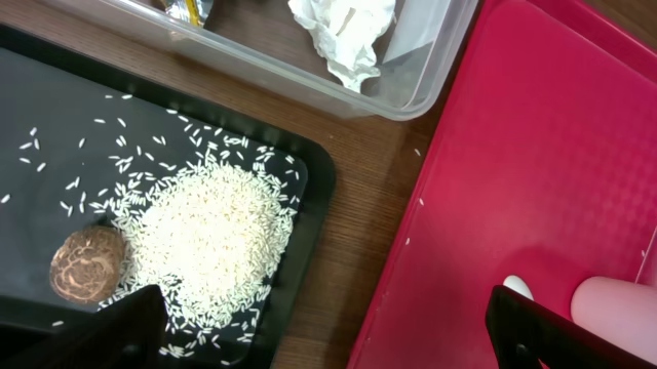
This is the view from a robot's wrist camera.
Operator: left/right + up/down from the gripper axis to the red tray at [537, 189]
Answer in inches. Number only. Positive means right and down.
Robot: 7.5, 2.5
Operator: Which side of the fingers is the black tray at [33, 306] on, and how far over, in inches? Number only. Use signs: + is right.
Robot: -7.5
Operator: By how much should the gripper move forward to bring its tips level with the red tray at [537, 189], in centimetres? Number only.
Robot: 20.0
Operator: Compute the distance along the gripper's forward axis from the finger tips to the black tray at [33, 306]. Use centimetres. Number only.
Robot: 8.4
